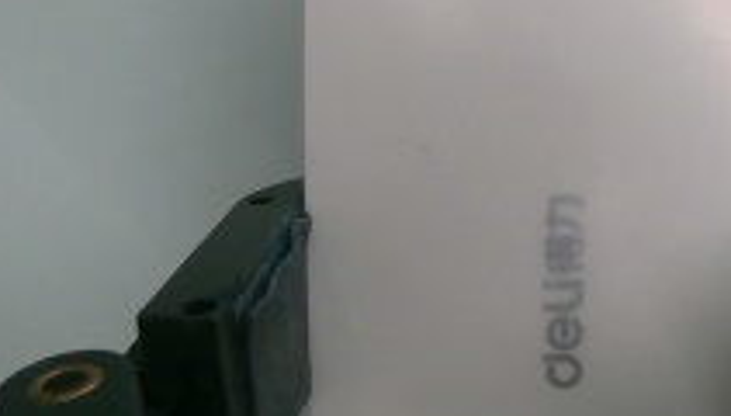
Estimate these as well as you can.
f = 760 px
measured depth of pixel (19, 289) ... 154 millimetres.
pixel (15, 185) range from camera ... 151 millimetres.
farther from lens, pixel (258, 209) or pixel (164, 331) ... Pixel (258, 209).
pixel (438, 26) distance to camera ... 86 millimetres.
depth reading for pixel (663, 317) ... 83 millimetres.
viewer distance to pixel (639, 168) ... 82 millimetres.
